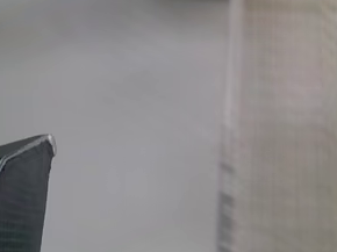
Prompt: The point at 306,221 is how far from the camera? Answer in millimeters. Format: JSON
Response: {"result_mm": 283}

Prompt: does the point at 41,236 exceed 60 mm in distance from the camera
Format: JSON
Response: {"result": true}

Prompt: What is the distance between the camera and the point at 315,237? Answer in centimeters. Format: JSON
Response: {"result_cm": 27.8}

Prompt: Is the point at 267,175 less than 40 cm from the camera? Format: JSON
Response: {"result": true}

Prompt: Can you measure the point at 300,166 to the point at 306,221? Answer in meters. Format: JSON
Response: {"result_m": 0.037}

